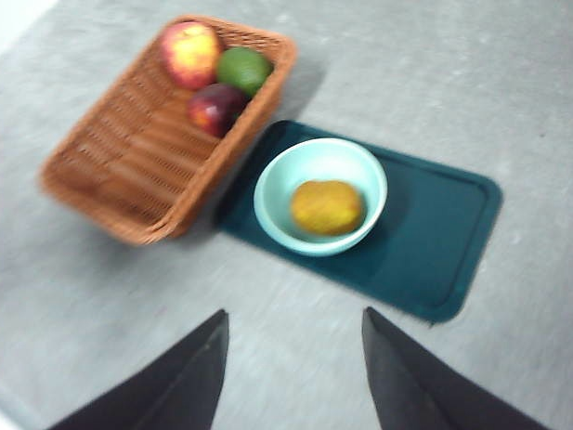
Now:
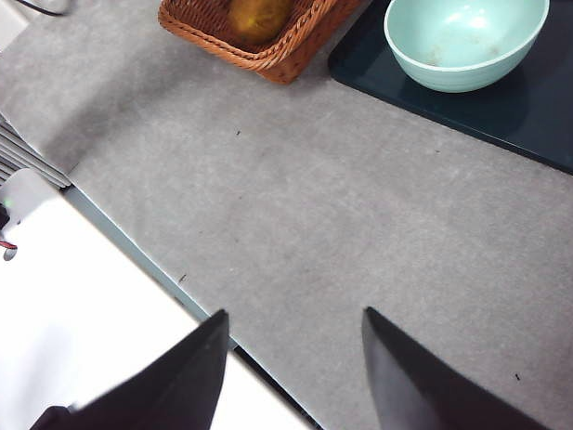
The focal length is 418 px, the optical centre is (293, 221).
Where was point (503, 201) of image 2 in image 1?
hidden
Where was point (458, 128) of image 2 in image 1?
[332, 280]
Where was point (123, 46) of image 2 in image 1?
[0, 197]
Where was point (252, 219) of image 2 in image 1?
hidden
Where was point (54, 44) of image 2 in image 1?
out of view
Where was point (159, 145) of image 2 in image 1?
[46, 310]
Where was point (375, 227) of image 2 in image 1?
[272, 385]
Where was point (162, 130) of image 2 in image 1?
[49, 292]
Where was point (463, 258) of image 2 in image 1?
[351, 410]
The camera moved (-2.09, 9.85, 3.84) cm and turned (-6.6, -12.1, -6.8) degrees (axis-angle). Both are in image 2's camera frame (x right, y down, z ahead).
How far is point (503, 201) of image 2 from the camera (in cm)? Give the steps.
In image 1: hidden, so can't triangulate
Estimated depth ≈ 31.7 cm
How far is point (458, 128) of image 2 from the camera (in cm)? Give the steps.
In image 1: (332, 280)
Lens distortion: small
With the camera's turn undone = (332, 280) rotated by (6.6, 12.1, 6.8) degrees = (418, 243)
Shift in y = 243 - 128 = 115 px
Pixels from centre = 243 - 221 = 22 px
Depth = (focal length * move down - pixels from centre * move ahead) / shift = (418 * 9.85 - 22 * 3.84) / 115 = (4117.3 - 84.48) / 115 = 4032.82 / 115 = 35.1 cm
